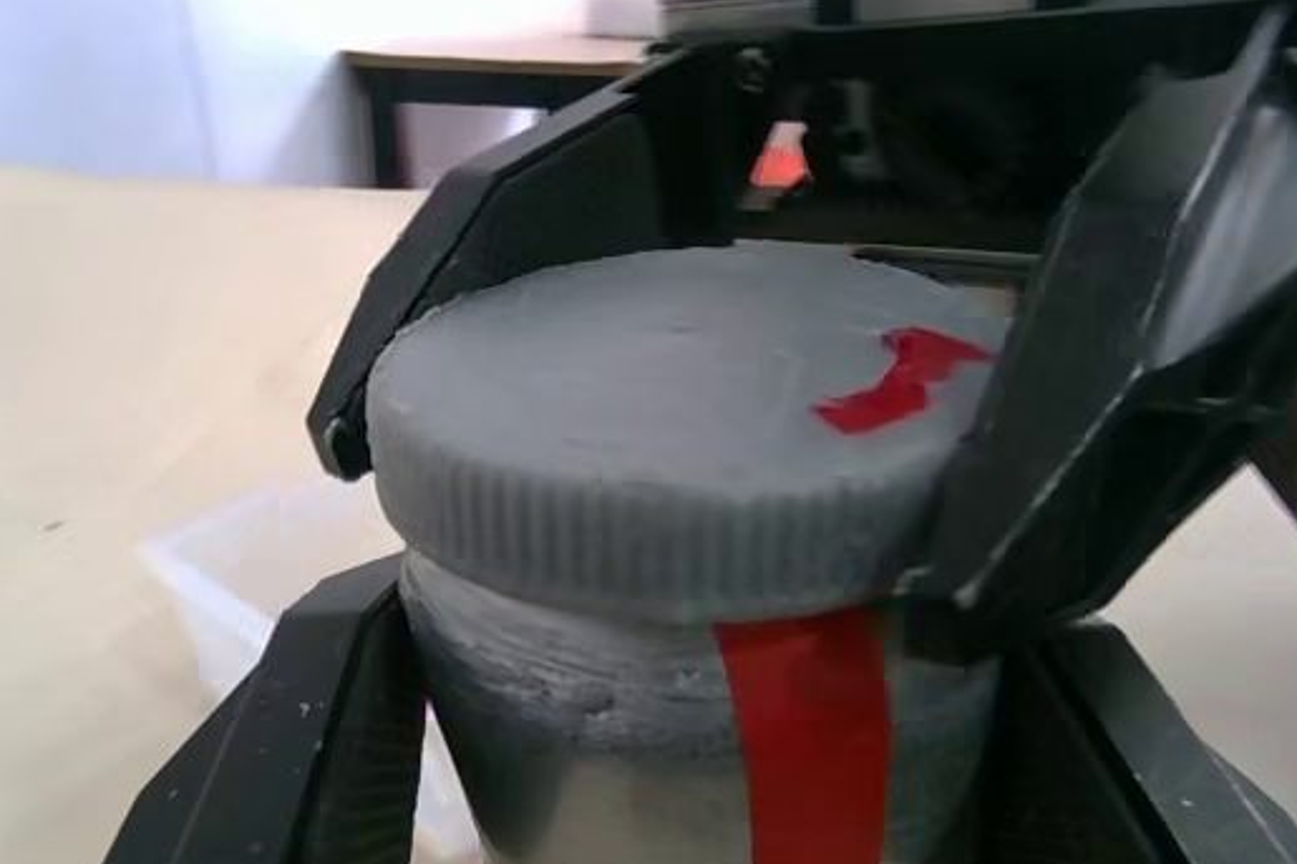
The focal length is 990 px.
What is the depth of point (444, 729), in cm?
8.1
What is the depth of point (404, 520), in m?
0.070
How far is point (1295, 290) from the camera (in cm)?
7.1
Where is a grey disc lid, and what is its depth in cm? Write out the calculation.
Pixel: (610, 437)
Edges: (371, 433), (963, 433)
Span in the image = 963 - 371 = 592 px
Real span ≈ 4.1 cm
Depth = focal length × real span / span in the image = 990 × 4.1 / 592 = 6.9 cm
